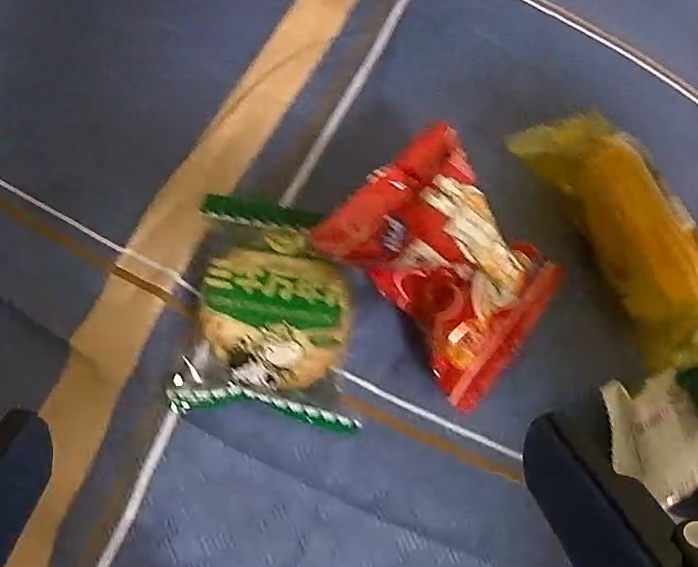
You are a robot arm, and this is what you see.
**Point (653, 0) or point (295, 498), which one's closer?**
point (295, 498)

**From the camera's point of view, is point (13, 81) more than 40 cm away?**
Nope

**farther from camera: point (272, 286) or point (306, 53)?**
point (306, 53)

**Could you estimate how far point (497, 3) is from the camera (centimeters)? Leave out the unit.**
26.6

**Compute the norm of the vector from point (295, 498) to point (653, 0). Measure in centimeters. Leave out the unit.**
35.7

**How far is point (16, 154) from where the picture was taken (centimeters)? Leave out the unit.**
20.0

